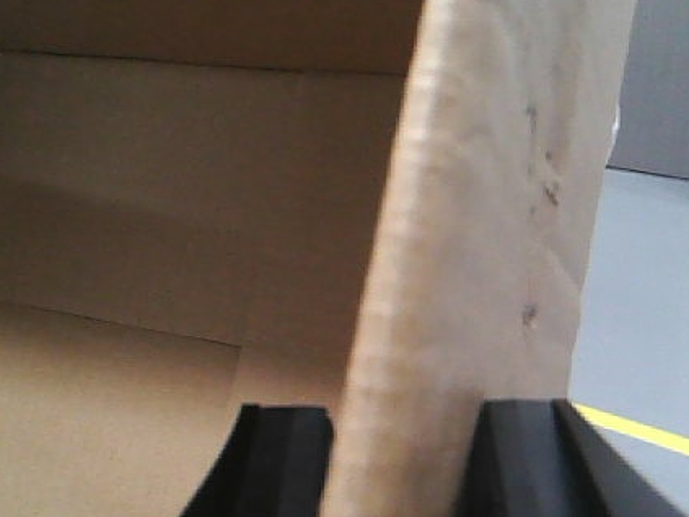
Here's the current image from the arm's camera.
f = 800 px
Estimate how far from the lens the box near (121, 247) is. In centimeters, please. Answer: 39.9
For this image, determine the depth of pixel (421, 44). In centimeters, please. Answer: 9.3
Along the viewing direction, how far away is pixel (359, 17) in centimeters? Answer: 30.2
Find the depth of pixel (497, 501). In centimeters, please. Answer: 9.1
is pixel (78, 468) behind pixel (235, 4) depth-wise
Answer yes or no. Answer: Yes
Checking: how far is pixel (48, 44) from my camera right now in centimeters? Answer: 42.3
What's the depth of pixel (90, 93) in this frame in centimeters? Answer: 42.8
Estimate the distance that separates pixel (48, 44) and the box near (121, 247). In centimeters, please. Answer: 11.3
